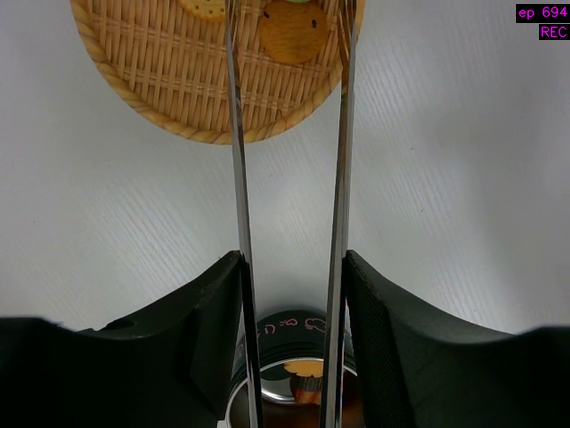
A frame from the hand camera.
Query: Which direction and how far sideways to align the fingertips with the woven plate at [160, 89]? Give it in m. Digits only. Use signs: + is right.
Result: -0.088
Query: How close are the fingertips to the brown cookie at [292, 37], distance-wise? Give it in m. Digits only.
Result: 0.150
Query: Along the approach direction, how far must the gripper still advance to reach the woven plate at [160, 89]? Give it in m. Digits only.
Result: 0.130
